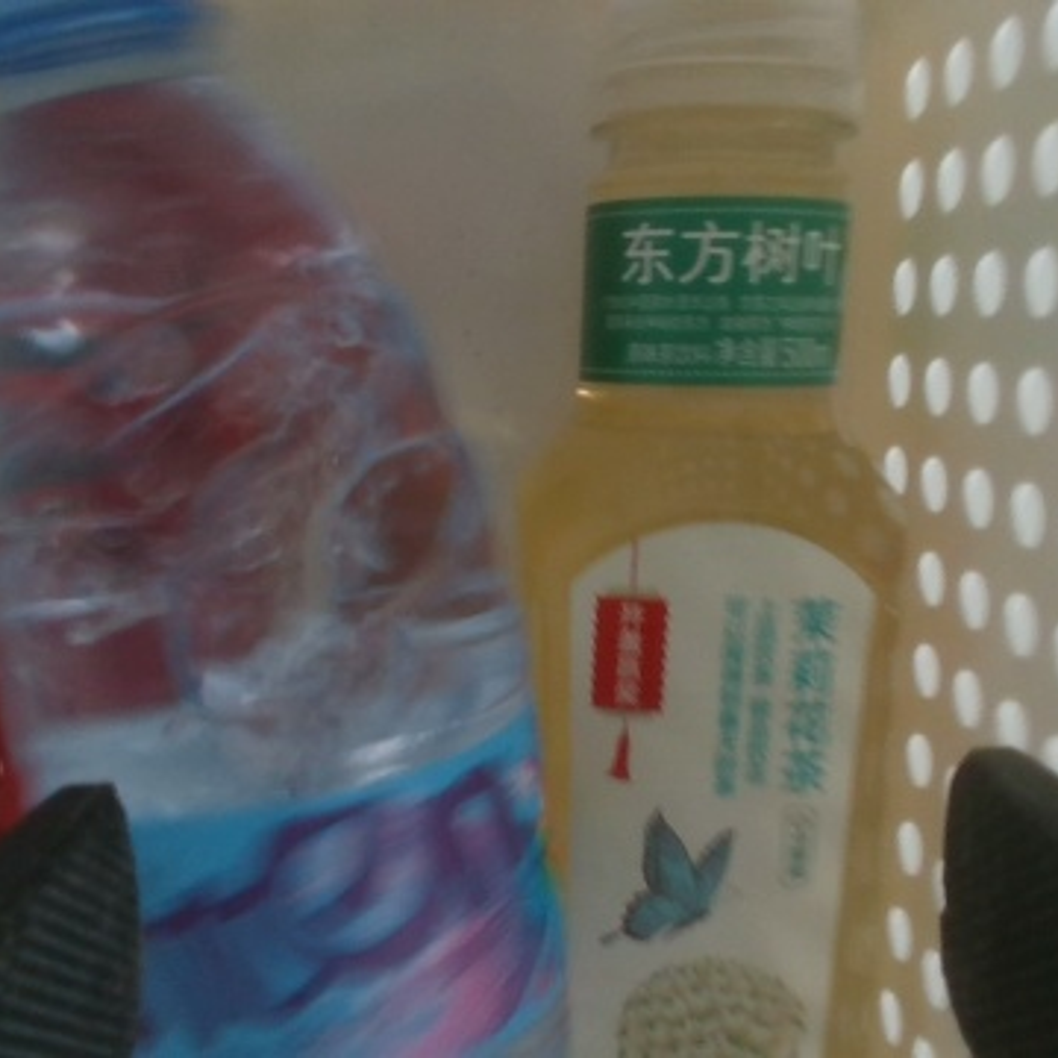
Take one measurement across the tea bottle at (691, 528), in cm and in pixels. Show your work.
Actual span ≈ 5.4 cm
Opposite edges: (521, 528), (897, 528)
Span in the image = 897 - 521 = 376 px
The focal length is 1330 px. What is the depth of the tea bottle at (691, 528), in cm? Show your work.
Distance from the camera = focal length × actual span / span in the image = 1330 × 5.4 / 376 = 19.1 cm
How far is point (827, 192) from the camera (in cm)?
18.6
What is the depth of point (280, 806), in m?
0.175
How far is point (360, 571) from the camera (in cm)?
18.2
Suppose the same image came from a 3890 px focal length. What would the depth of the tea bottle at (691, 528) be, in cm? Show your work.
Distance from the camera = focal length × actual span / span in the image = 3890 × 5.4 / 376 = 55.9 cm
